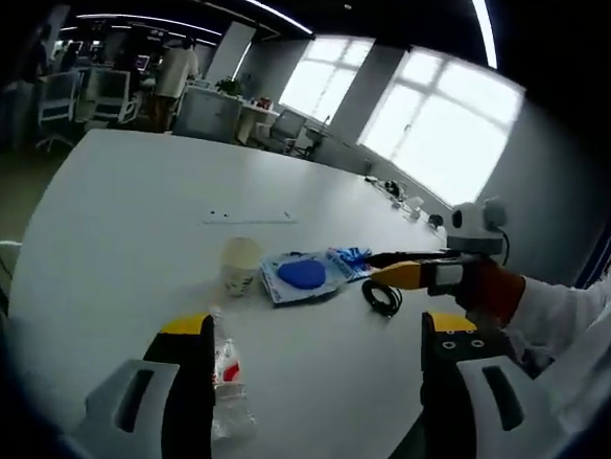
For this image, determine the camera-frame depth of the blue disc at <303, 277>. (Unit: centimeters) around 43.5 centimeters
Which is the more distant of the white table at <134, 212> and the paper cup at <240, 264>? the white table
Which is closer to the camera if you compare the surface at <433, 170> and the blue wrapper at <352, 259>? the blue wrapper at <352, 259>
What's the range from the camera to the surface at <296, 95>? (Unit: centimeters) around 378.9 centimeters
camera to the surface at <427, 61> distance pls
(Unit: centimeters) around 191.6 centimeters
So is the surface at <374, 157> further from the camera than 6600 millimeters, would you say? no
